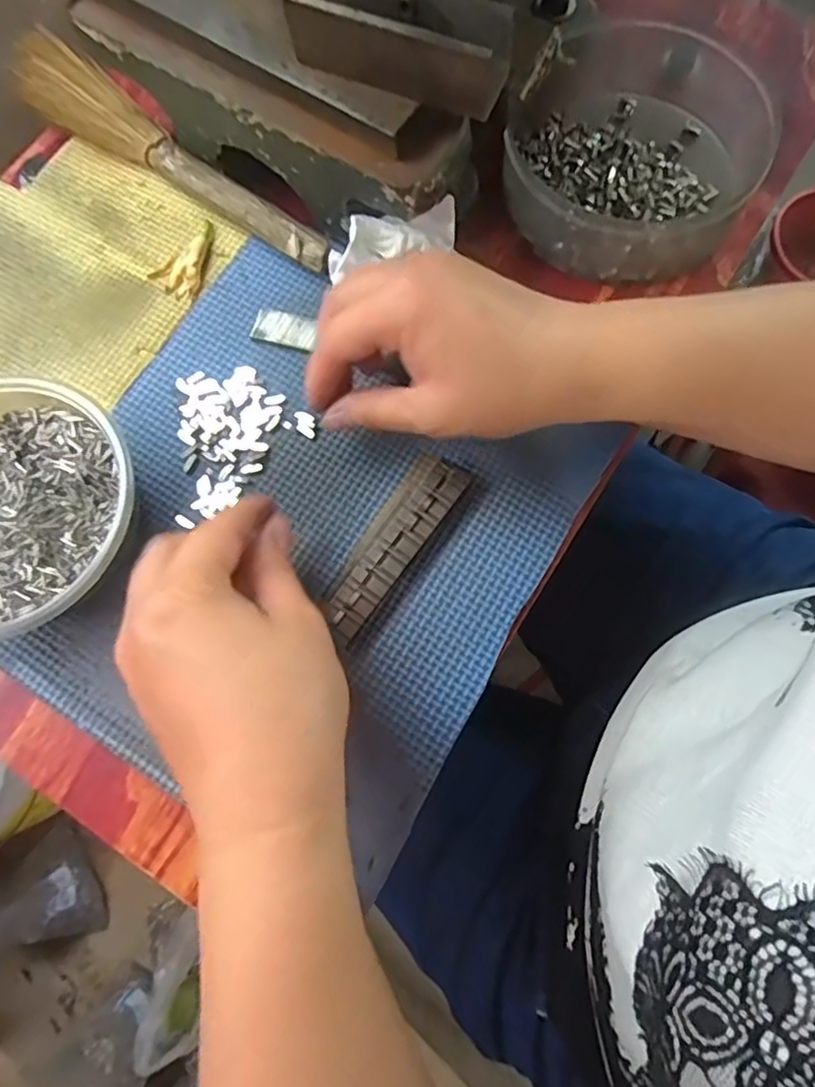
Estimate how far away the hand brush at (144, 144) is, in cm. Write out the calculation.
Edges: (15, 52), (324, 268)
Actual size parallel to the image plane ~ 20.9 cm
Size in the image = sqrt((324 - 15)**2 + (268 - 52)**2) = 377 px
Focal length ~ 630 px
Depth = focal length * actual size / size in the image = 630 * 20.9 / 377 = 34.9 cm
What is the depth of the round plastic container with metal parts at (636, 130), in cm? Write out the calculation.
Edges: (502, 141), (779, 141)
Actual size parallel to the image plane ~ 15.1 cm
Size in the image = 779 - 502 = 277 px
Depth = focal length * actual size / size in the image = 630 * 15.1 / 277 = 34.3 cm
